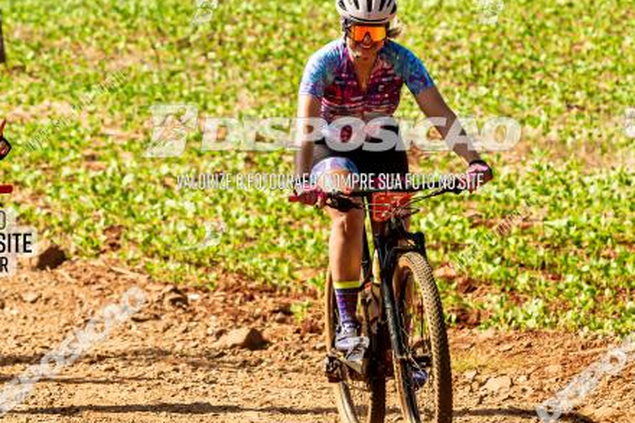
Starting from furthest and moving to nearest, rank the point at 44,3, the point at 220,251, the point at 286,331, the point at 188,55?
the point at 44,3
the point at 188,55
the point at 220,251
the point at 286,331

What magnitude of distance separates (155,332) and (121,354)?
69.3 inches

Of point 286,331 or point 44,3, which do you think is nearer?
point 286,331

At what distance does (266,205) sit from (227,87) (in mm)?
20254

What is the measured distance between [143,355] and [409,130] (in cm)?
2207

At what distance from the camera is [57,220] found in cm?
3542

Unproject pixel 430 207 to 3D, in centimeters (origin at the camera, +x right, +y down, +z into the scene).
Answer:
(148, -6, 3552)

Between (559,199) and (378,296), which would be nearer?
(378,296)

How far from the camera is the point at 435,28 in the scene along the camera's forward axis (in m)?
64.9

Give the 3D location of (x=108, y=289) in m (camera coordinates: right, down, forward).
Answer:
(-2.29, 0.86, 29.86)

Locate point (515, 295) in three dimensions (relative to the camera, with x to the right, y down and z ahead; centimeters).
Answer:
(199, 84, 2716)

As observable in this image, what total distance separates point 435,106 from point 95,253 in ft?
55.2

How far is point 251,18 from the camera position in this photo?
230ft

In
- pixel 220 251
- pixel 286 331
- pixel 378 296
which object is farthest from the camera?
pixel 220 251

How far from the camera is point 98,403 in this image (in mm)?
20724

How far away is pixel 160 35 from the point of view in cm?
6598

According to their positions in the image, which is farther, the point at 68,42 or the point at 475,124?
the point at 68,42

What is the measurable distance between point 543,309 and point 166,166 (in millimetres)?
17023

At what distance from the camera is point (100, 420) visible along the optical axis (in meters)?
19.3

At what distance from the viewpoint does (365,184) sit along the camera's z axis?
15990mm

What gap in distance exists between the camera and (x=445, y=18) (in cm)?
6714

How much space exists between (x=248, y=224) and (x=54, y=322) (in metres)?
6.77

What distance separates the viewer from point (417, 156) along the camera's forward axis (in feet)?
144
